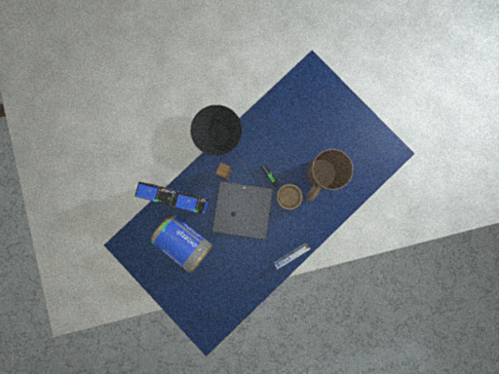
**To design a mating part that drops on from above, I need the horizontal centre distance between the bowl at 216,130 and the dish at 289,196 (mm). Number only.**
214

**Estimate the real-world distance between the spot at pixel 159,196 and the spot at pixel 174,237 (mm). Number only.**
88

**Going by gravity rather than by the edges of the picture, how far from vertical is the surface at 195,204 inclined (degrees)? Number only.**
90

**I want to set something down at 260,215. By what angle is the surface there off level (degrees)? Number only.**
0

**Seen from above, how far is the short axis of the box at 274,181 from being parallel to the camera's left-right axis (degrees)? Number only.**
37

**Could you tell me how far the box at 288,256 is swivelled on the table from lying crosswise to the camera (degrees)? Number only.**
31

